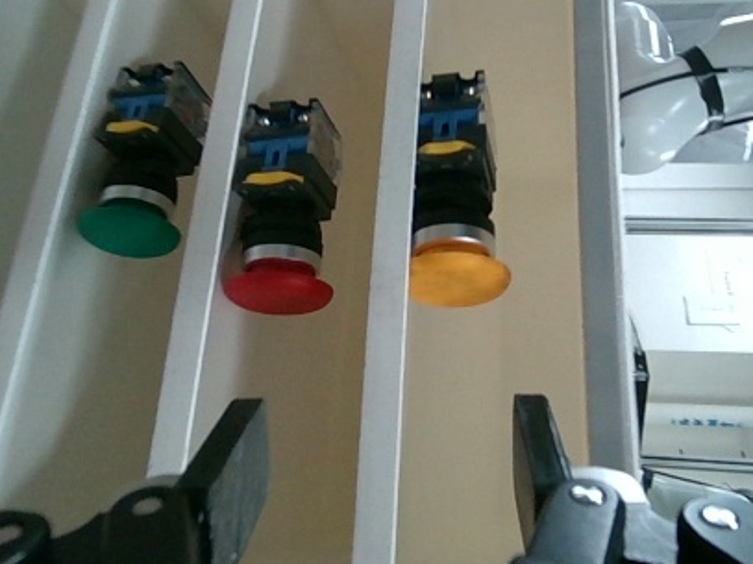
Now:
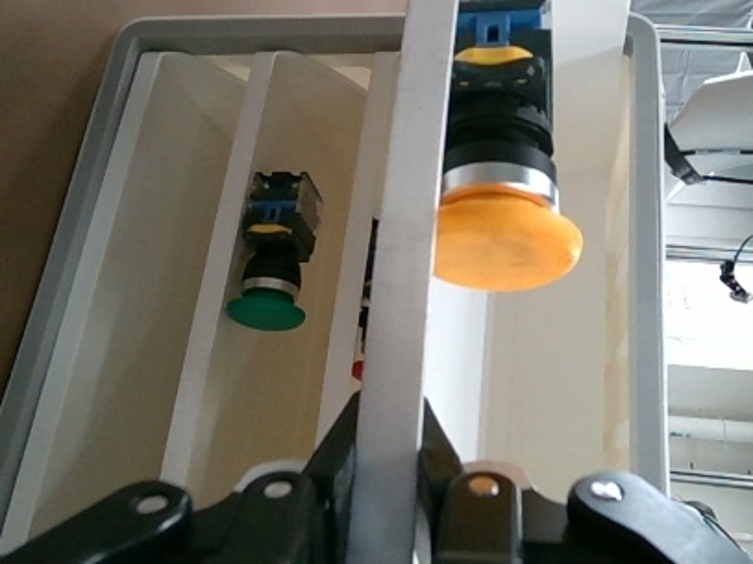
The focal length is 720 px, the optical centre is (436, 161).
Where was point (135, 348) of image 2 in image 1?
out of view
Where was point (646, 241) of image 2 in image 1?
[592, 91]
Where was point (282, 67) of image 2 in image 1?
out of view
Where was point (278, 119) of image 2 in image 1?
[148, 3]
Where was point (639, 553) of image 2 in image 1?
on the gripper
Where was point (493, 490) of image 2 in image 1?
on the gripper
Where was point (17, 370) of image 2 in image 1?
out of view
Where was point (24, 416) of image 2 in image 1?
out of view
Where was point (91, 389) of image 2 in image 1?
out of view
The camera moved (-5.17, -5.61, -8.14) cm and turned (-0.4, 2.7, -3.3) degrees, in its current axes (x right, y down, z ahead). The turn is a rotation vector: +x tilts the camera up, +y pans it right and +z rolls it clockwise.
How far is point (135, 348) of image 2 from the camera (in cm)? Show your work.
Match in image 1: out of view, so can't triangulate
Depth by eye ≈ 35.9 cm
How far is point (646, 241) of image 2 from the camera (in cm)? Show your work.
Match in image 1: (592, 91)
Lens distortion: small
Without the rotation = (592, 91) rotated by (0.4, -2.7, 3.3) degrees = (561, 95)
Parallax in y = 95 − 241 = -146 px
Pixels from centre = 95 − 161 = -66 px
Depth = (focal length × move down − pixels from centre × move ahead) / parallax = (720 × (-5.61) − (-66) × (-8.14)) / (-146) = (-4039.2 − 537.24) / (-146) = -4576.44 / (-146) = 31.3 cm
